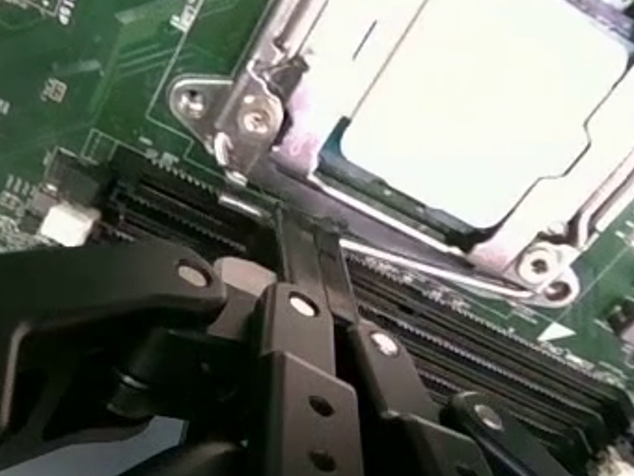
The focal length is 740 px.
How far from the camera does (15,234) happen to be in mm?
162

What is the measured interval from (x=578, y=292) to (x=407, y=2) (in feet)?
0.270

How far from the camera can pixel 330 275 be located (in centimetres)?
13.9

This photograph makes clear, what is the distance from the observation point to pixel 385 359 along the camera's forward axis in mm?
121

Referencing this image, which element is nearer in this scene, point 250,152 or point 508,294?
point 250,152

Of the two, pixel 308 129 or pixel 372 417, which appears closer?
pixel 372 417

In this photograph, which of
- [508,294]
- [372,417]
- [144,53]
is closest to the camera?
[372,417]

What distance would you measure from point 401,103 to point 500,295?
57mm

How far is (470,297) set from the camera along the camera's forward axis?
0.177 metres

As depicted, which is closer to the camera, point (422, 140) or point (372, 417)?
point (372, 417)

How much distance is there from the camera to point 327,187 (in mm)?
156

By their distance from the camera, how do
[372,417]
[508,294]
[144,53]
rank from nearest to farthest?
1. [372,417]
2. [144,53]
3. [508,294]

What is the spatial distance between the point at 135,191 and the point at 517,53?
0.078 meters

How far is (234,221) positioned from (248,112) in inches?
1.05

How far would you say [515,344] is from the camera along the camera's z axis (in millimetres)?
184

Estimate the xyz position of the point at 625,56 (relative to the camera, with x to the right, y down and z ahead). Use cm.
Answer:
(5.6, -3.3, 14.4)

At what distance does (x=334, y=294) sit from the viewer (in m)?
0.133

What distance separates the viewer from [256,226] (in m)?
0.162

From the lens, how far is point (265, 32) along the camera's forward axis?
139 millimetres

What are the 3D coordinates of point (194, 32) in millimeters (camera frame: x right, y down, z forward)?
(-24, -39, 143)

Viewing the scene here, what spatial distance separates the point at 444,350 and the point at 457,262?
25 millimetres

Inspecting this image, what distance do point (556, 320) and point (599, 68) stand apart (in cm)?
6.4

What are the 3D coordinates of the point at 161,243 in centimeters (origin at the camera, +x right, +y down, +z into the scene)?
(-2.4, 0.1, 11.4)
